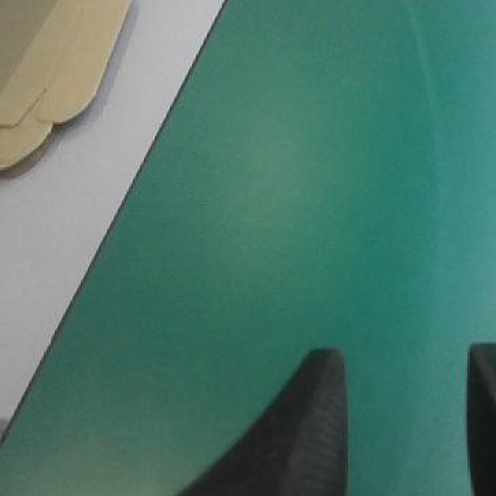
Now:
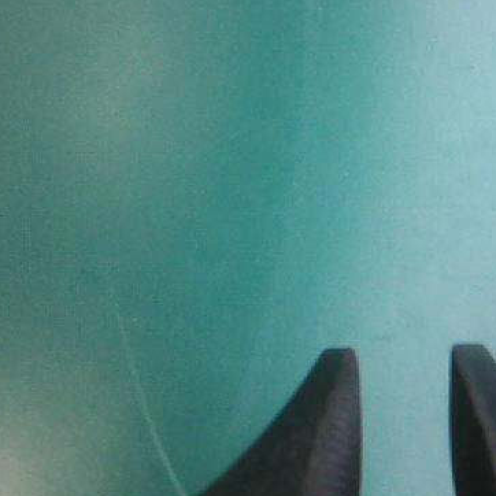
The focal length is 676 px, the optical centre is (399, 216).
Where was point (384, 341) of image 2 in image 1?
out of view
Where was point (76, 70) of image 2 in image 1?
[278, 247]
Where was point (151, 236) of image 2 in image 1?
hidden
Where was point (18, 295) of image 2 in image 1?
[237, 419]
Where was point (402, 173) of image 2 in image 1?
out of view
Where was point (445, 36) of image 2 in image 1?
out of view
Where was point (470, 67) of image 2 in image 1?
out of view
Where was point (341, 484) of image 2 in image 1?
on the gripper
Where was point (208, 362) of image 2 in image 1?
[370, 479]
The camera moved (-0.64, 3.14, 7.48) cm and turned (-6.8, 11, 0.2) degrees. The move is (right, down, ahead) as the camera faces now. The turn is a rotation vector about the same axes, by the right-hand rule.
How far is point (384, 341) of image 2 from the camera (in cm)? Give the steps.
In image 1: out of view, so can't triangulate
Depth: about 24.3 cm
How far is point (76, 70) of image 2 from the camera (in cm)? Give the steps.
In image 1: (278, 247)
Lens distortion: small
Corrected for the turn = (278, 247) rotated by (6.8, -11, -0.2) degrees = (137, 167)
Parallax in y = 167 - 70 = 97 px
Pixels from centre = 167 - 216 = -49 px
Depth = (focal length * move down - pixels from centre * move ahead) / parallax = (676 * 3.14 - (-49) * 7.48) / 97 = (2122.64 - (-366.52)) / 97 = 2489.16 / 97 = 25.7 cm
